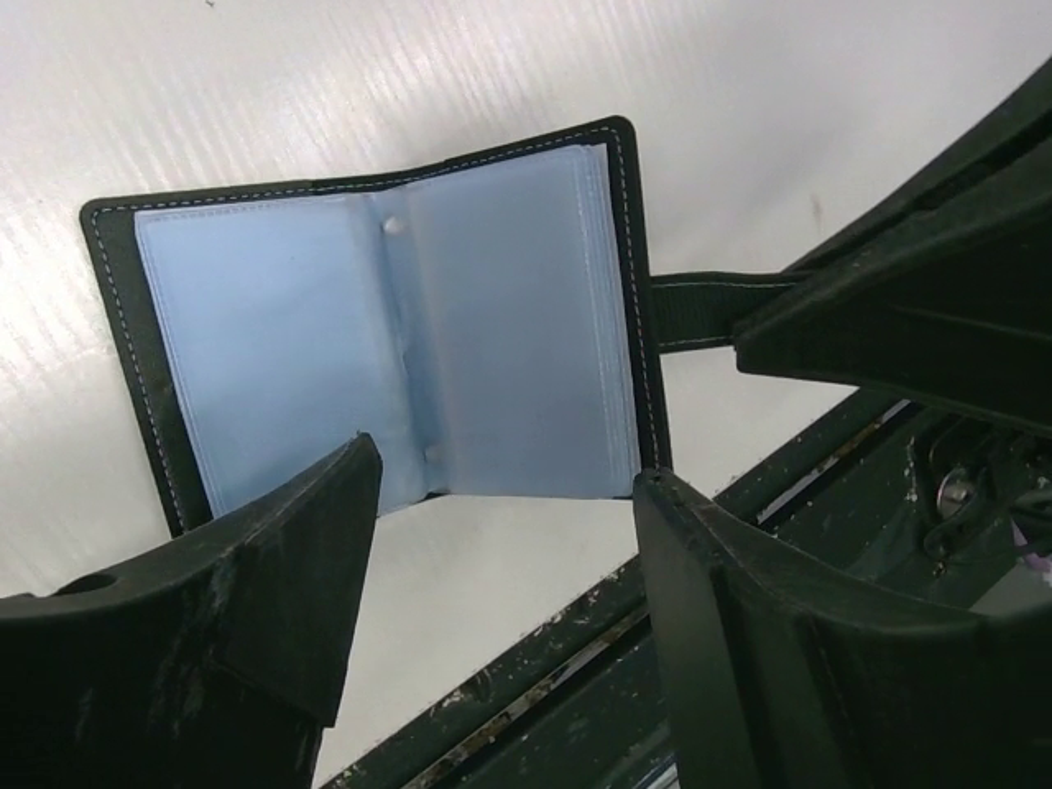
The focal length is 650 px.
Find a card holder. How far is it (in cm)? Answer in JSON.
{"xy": [451, 311], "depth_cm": 19.2}
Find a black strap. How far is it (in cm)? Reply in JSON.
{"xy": [699, 308], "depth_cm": 16.3}
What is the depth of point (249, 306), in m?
0.176
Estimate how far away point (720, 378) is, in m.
0.261
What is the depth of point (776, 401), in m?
0.276
